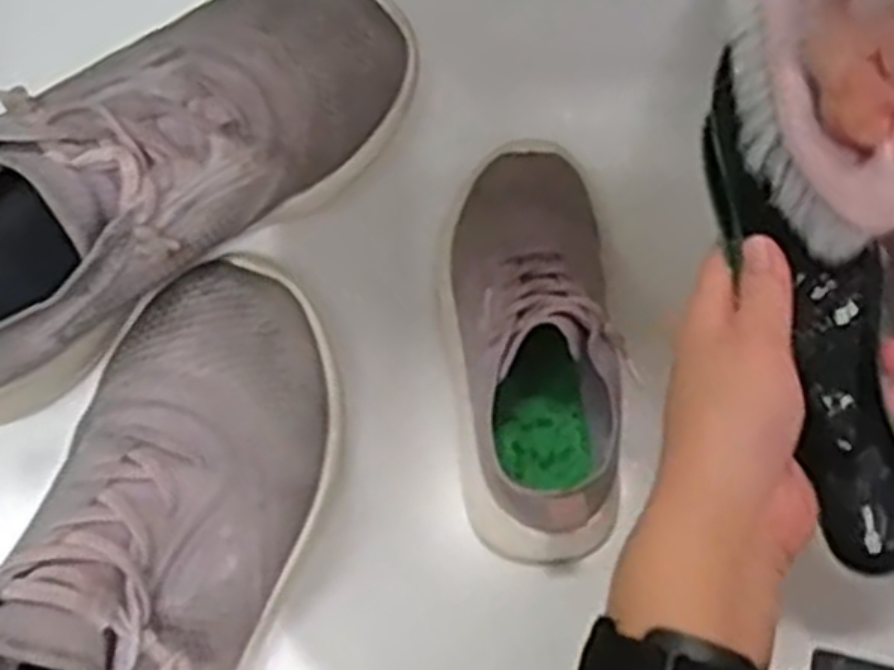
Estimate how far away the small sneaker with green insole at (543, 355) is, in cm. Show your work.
Edges: (511, 148), (556, 565)
Physical size ≈ 20.0 cm
Size in pixels = √((556 − 511)² + (565 − 148)²) = 419 px
Focal length ≈ 1080 px
Depth = focal length × physical size ÷ size in pixels = 1080 × 20.0 ÷ 419 = 51.6 cm
